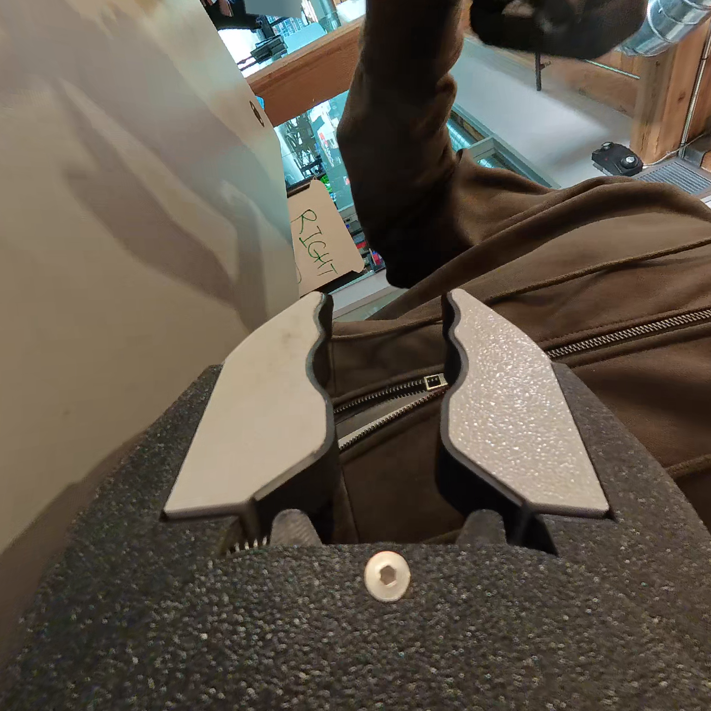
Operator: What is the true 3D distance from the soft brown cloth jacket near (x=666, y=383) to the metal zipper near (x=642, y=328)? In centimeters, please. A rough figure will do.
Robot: 4 cm
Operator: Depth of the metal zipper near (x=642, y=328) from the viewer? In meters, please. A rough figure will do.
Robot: 0.20 m
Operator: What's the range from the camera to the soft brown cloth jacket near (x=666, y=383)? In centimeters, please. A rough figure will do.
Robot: 18 cm
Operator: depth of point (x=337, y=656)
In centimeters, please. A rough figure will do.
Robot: 5 cm
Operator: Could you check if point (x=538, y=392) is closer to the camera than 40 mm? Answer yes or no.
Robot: no
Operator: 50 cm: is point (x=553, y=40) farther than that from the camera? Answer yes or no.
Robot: no
